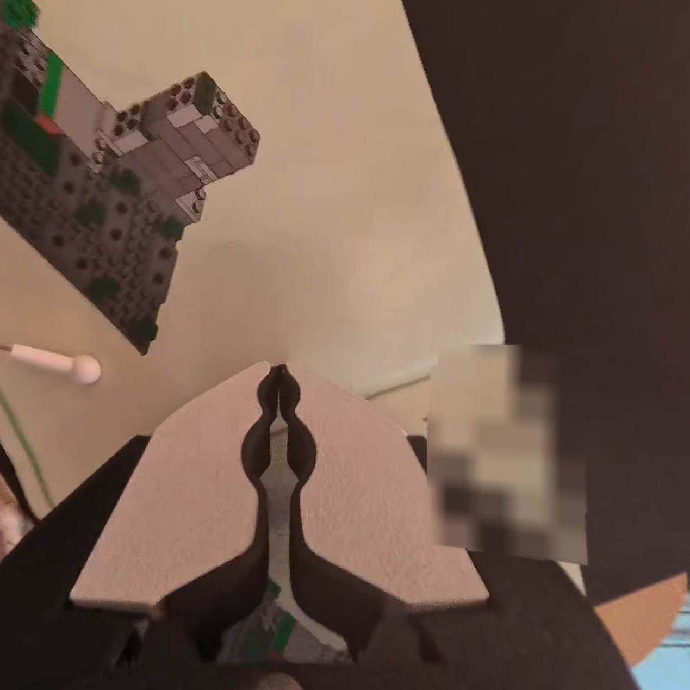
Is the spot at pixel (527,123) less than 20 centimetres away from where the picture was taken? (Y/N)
Y

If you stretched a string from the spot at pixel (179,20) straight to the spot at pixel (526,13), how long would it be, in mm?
roughly 100 millimetres

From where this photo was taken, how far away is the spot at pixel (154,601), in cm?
roughly 5.6 centimetres

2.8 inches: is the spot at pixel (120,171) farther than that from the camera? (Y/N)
Y

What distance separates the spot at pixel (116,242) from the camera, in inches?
roughly 5.5 inches

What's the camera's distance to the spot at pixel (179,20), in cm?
roughly 13.5 centimetres

